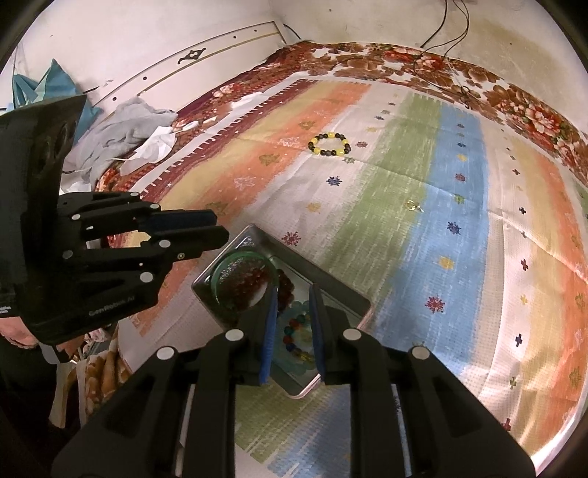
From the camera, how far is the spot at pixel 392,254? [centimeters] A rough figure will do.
25 cm
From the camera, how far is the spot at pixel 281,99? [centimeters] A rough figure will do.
57 cm
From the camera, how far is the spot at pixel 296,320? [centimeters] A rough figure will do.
22 cm
